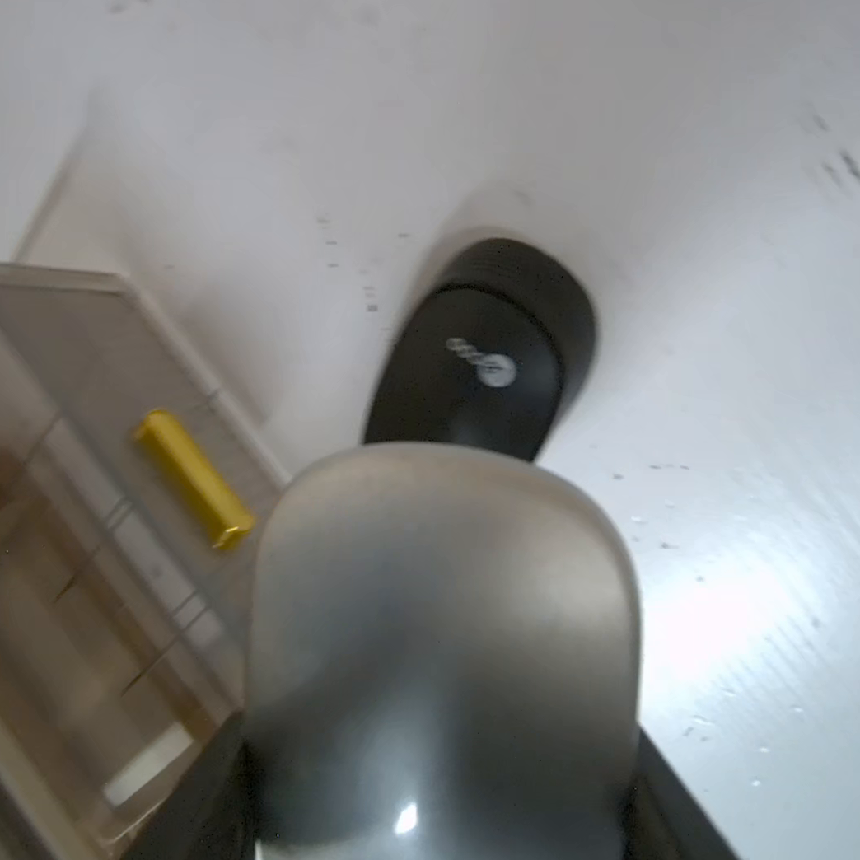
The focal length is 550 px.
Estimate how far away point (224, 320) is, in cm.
22.7
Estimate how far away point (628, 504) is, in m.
0.185
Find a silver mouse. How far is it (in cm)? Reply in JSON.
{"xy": [445, 628], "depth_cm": 7.7}
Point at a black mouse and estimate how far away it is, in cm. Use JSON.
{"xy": [487, 352], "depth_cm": 16.4}
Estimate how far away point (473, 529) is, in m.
0.077
